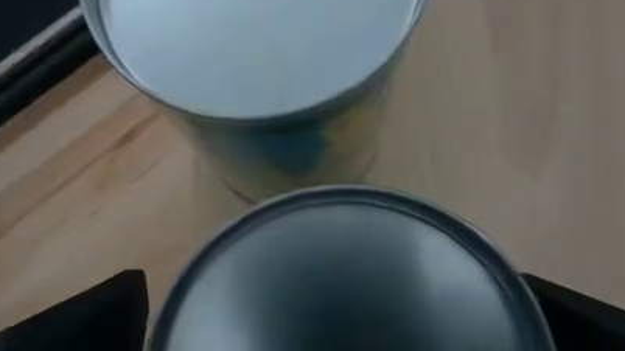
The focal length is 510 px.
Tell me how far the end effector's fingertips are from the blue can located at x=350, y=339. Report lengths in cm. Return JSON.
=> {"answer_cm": 3.1}
